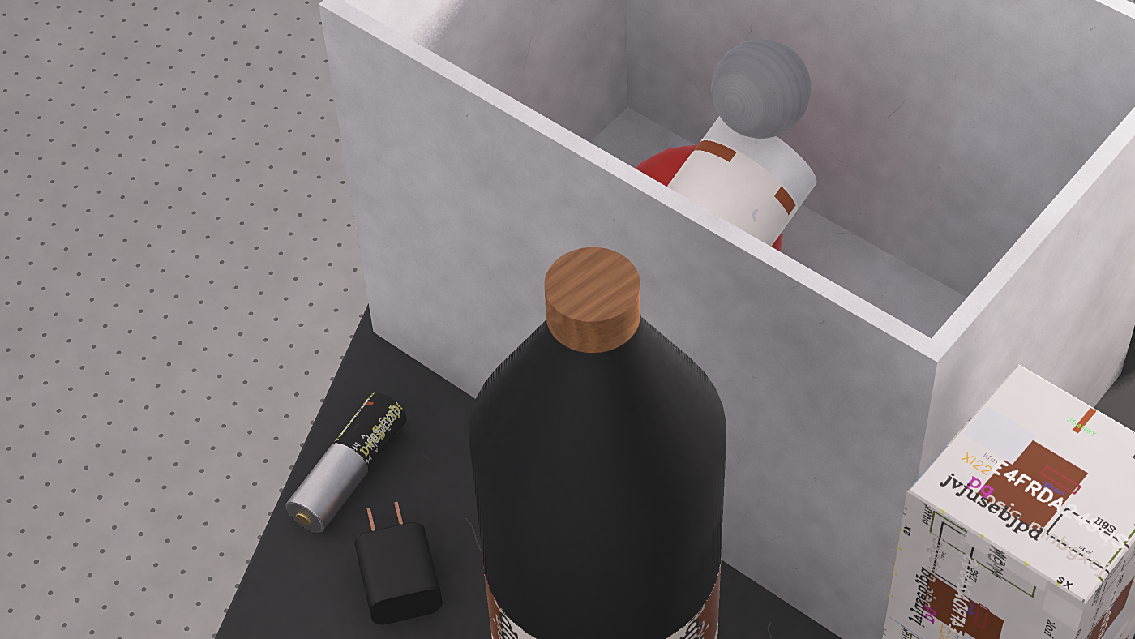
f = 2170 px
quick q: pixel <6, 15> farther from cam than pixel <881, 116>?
Yes.
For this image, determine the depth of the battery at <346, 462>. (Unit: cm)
Approx. 99.0 cm.
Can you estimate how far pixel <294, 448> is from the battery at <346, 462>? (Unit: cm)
Approx. 105.7 cm.
